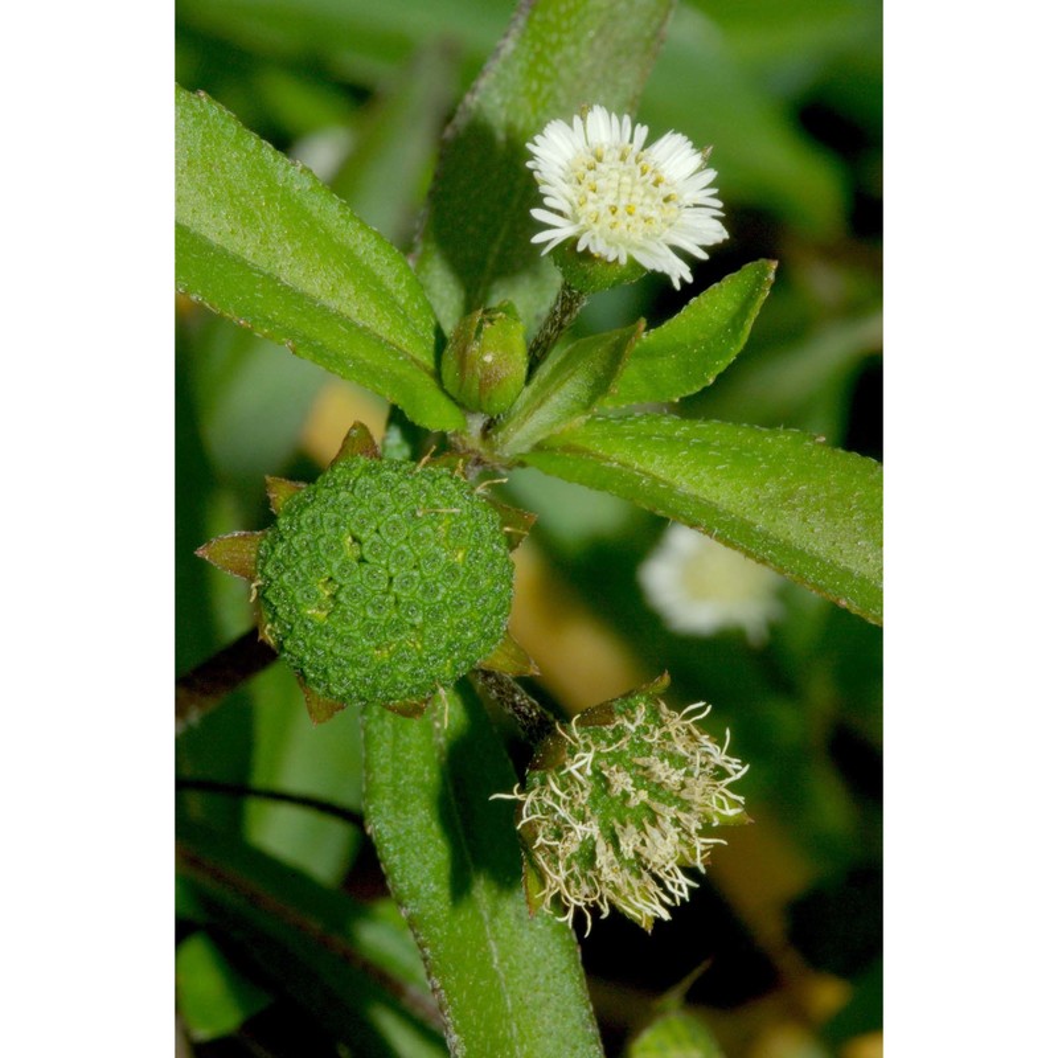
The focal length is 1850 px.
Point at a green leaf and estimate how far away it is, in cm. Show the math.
Location: (742, 492)
Edges: (557, 434), (880, 542)
Size in the image = sqrt((880 - 557)^2 + (542 - 434)^2) = 341 px
Actual size ≈ 1.3 cm
Depth = focal length * actual size / size in the image = 1850 * 1.3 / 341 = 7.1 cm
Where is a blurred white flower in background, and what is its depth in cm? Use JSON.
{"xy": [709, 586], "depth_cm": 11.7}
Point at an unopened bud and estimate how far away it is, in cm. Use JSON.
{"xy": [486, 360], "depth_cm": 6.7}
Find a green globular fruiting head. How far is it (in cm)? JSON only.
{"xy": [385, 581], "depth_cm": 6.4}
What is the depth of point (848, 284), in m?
0.12
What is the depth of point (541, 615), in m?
0.12
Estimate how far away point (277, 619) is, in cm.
6.5
